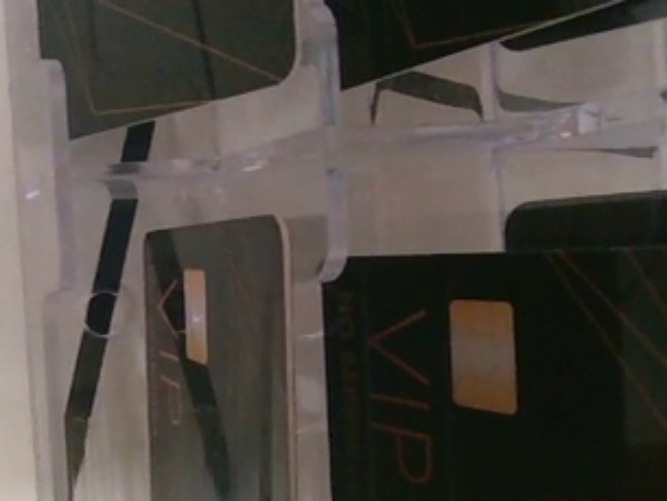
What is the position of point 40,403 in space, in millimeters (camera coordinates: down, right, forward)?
(23, -43, 123)

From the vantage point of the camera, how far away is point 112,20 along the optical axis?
106 millimetres

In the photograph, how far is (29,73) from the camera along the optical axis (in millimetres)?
122

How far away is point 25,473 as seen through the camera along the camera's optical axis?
12.2 centimetres

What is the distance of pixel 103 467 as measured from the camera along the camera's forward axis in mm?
124

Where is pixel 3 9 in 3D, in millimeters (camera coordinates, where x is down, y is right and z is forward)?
(-35, -48, 122)

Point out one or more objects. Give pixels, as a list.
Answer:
- clear slotted rack [169, 141]

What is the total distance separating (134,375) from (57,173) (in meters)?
0.032

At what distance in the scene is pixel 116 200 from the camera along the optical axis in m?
0.125

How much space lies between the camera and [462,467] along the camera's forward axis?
0.087m

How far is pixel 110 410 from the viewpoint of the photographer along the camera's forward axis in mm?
125

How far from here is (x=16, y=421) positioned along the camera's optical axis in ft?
0.399

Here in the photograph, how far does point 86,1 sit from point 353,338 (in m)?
0.055
